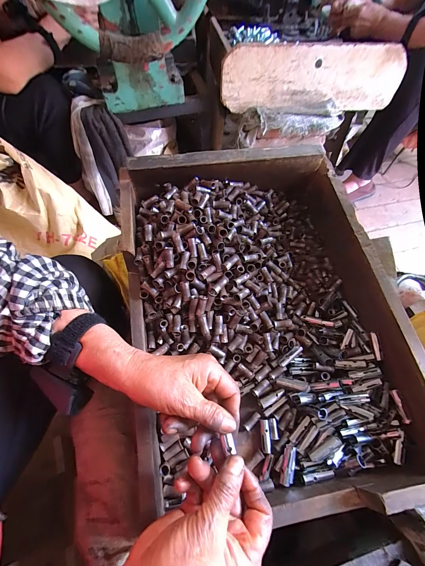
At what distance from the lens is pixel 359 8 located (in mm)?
754

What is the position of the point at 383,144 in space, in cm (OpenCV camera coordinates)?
(58.3, -47.5, 88.1)

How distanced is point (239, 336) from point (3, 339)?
26.6cm

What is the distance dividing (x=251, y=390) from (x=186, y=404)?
0.134 metres

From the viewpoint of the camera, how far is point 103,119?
69.4 centimetres

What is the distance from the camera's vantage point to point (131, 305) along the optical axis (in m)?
0.341

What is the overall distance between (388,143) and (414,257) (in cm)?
42.3

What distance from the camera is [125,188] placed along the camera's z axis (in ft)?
1.227

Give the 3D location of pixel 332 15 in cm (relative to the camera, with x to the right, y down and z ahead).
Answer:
(40.7, -91.1, 87.7)

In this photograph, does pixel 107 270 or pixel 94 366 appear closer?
pixel 94 366

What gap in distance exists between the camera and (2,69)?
603 millimetres

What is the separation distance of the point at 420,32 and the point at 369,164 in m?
0.352

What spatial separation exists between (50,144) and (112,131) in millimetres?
202

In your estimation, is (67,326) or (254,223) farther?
(254,223)

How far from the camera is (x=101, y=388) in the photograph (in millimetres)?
342

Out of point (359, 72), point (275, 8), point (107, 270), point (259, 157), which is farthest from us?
point (275, 8)

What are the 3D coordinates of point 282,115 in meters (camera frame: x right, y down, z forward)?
(0.195, -0.470, 0.721)

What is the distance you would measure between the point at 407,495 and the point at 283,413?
0.442 feet

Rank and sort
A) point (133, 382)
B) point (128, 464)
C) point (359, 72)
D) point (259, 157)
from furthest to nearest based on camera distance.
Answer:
1. point (359, 72)
2. point (259, 157)
3. point (128, 464)
4. point (133, 382)

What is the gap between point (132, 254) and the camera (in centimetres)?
34.2

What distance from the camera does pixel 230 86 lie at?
0.683 metres

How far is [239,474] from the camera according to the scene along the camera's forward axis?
227mm

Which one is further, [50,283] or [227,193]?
[227,193]
